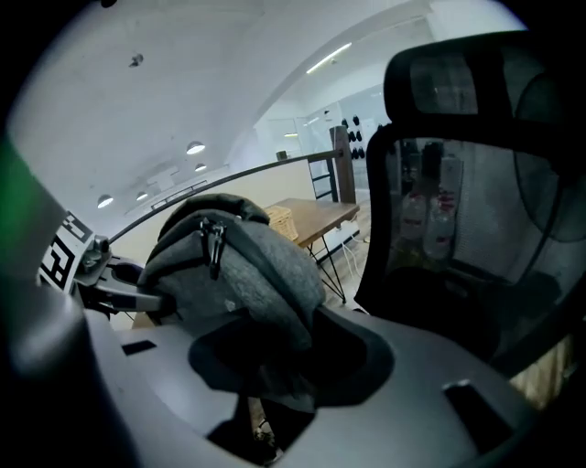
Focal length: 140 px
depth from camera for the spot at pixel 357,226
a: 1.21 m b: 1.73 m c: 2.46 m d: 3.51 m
b: 1.73 m
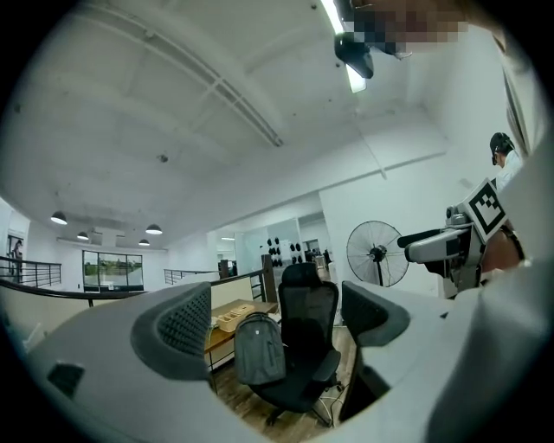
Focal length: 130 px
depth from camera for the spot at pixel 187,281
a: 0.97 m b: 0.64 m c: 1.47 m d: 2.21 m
d: 2.21 m
